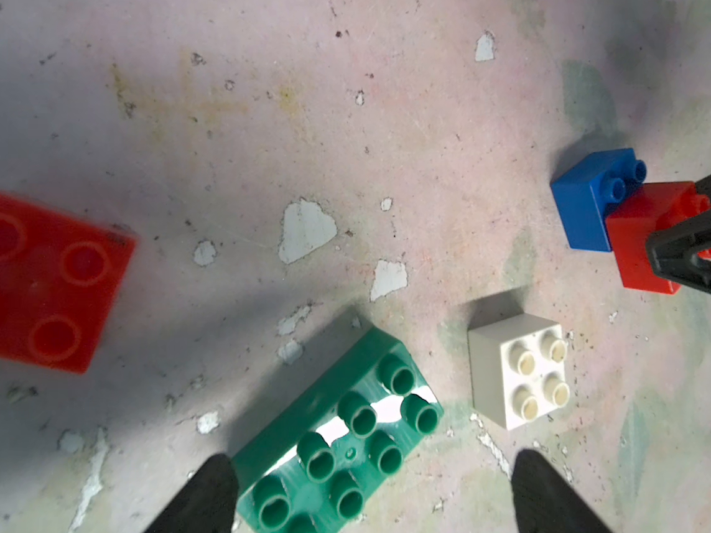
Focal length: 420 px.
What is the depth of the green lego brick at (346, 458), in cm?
12.2
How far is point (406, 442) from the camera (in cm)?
13.3
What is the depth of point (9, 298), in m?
0.089
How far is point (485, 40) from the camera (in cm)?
16.4
